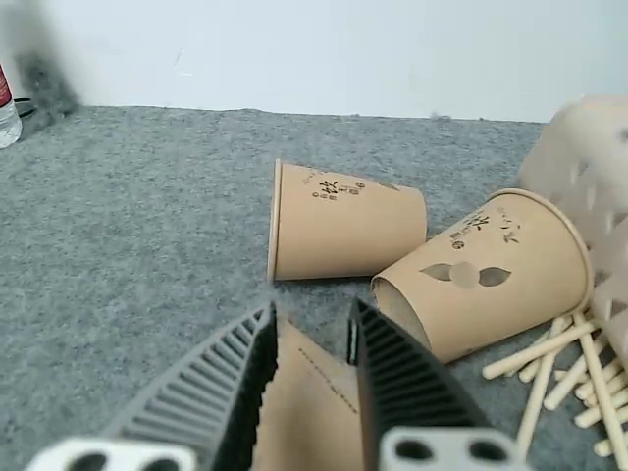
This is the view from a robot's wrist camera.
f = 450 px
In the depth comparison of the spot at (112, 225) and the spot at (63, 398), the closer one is the spot at (63, 398).
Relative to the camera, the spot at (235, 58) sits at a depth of 39.0 centimetres.
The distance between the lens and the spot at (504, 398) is 19.3 centimetres.
